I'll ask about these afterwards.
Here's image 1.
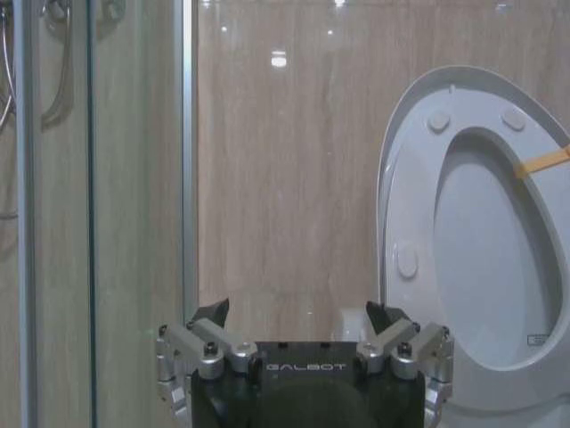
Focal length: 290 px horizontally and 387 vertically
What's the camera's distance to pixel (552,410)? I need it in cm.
~42.1cm
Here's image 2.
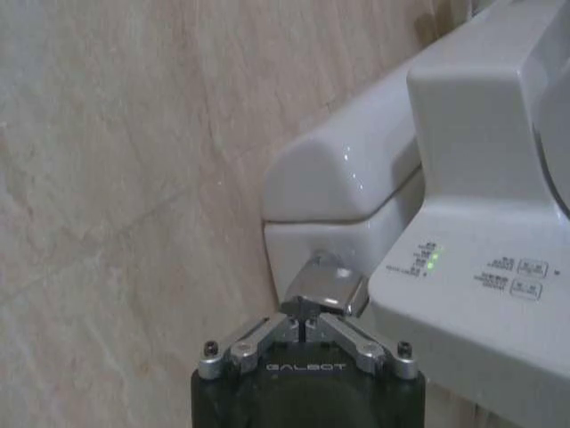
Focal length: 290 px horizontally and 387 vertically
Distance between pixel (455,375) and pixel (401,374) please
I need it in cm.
~10.9cm
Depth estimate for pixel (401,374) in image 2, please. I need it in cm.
~11.8cm
